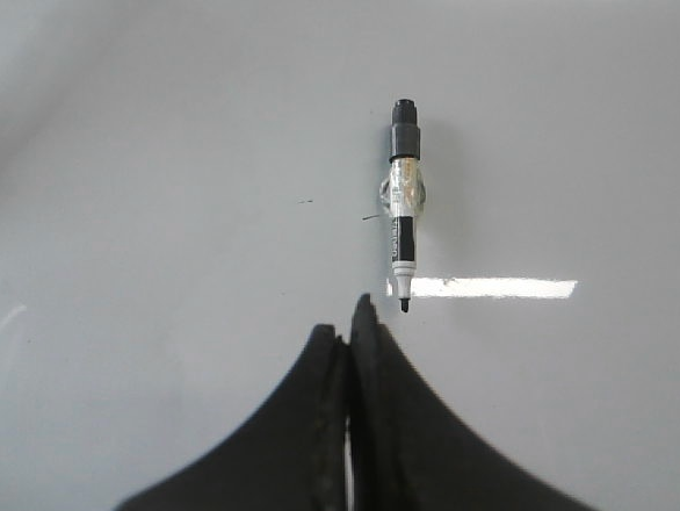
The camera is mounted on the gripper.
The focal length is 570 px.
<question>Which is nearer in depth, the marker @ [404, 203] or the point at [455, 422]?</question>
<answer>Going with the point at [455, 422].</answer>
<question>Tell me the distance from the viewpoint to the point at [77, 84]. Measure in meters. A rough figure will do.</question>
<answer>0.39m from the camera.</answer>
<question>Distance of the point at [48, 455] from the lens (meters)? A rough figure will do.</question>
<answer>The depth is 0.36m.</answer>
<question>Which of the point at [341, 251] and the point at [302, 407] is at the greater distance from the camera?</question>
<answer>That would be the point at [341, 251].</answer>
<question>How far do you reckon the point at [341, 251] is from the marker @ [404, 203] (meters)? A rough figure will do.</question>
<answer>0.05m or so.</answer>
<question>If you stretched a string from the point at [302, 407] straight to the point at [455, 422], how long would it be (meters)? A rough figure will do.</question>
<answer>That's roughly 0.02m.</answer>
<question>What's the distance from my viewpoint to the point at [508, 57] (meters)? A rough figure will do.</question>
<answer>I'd estimate 0.39m.</answer>
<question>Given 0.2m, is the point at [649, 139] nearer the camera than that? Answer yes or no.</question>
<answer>no</answer>
